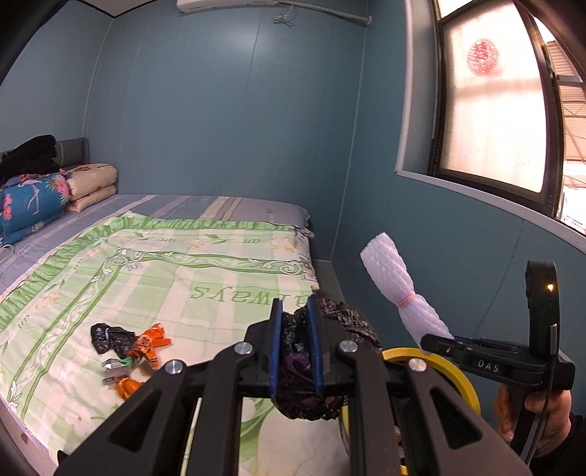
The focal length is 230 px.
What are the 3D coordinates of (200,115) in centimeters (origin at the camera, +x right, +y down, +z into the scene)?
(-74.5, -107.0, 146.6)

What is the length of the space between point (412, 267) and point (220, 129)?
1.627 meters

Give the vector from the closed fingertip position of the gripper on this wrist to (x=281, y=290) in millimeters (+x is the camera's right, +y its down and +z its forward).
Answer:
(-34, 85, 518)

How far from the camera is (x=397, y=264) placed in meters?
0.214

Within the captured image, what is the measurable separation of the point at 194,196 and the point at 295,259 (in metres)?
1.304

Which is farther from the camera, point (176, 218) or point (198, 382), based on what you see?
point (176, 218)

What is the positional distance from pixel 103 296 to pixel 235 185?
55.05 inches

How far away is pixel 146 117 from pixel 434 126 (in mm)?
2133

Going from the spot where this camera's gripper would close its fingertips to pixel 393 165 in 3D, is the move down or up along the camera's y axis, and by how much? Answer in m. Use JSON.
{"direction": "up", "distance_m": 0.425}

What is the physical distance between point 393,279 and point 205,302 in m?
0.487

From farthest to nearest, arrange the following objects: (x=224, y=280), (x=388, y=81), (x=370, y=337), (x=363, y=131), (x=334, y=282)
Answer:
1. (x=334, y=282)
2. (x=363, y=131)
3. (x=388, y=81)
4. (x=224, y=280)
5. (x=370, y=337)

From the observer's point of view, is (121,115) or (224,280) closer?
(224,280)

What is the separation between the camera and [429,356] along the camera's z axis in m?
0.363

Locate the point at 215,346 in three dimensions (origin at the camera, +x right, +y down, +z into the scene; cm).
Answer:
(-16.7, 20.9, 43.1)

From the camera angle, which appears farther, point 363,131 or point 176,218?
point 363,131

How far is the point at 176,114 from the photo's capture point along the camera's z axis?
144.3 centimetres

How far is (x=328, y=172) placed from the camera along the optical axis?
5.508 ft

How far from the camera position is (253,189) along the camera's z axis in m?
1.729

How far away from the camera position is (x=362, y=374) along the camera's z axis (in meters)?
0.062

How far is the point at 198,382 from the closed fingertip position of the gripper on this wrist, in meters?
0.075

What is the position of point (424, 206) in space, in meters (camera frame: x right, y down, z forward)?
(0.454, -0.147, 0.674)

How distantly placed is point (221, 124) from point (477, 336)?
1.923 meters

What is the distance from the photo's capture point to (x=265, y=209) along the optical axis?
4.847 ft

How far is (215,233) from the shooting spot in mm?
936

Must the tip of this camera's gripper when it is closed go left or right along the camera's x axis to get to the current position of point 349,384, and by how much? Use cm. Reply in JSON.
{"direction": "right", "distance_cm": 2.0}

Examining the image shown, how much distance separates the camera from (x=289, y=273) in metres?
0.737

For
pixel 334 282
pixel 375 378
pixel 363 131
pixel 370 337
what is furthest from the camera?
pixel 334 282
